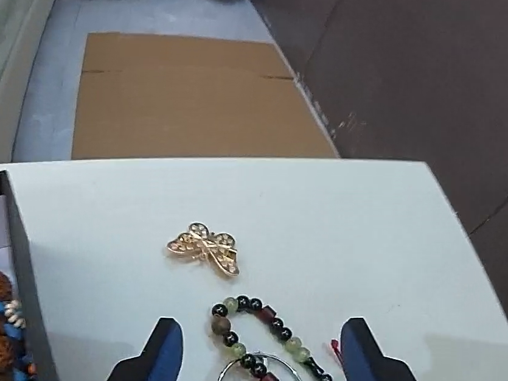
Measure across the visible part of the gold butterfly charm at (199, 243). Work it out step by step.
Real span: about 3.5 cm
Edge pixels: (178, 235), (236, 258)
Span in the image = sqrt((236 - 178)^2 + (258 - 235)^2) = 62 px
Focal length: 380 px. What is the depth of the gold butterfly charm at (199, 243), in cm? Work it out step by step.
Distance from the camera = focal length * real span / span in the image = 380 * 3.5 / 62 = 21.5 cm
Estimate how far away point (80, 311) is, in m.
0.171
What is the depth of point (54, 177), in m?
0.207
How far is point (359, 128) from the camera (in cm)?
91.8
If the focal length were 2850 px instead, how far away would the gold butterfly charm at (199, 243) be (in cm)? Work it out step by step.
Distance from the camera = focal length * real span / span in the image = 2850 * 3.5 / 62 = 160.9 cm
